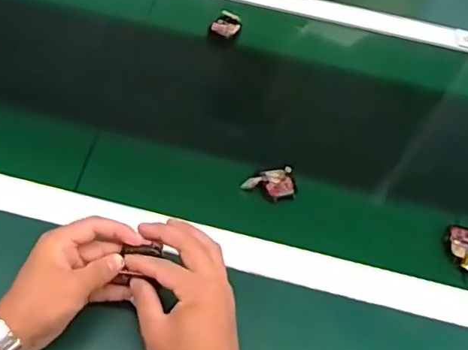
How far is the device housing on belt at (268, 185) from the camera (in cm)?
61.6
